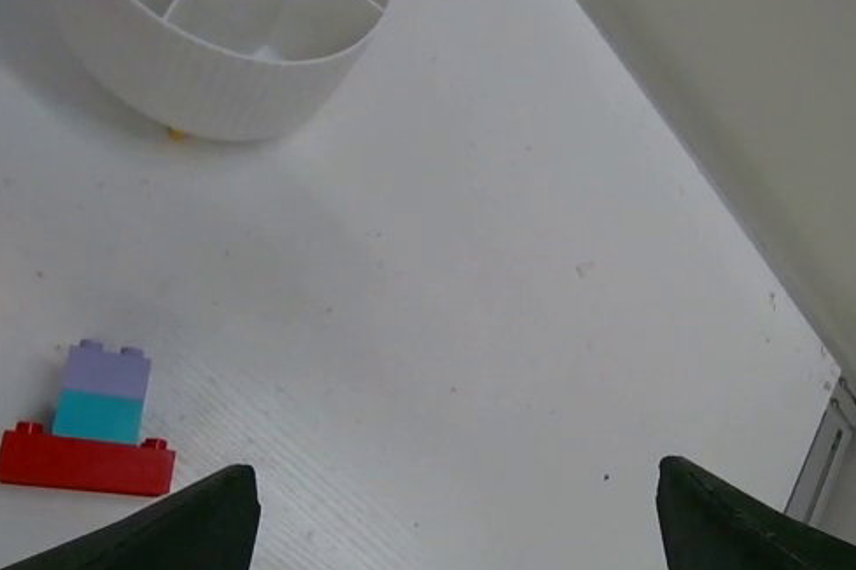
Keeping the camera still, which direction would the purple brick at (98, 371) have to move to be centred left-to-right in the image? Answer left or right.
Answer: right
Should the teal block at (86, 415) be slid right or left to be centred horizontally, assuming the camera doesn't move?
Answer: right
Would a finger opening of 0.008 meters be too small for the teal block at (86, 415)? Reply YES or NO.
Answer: YES
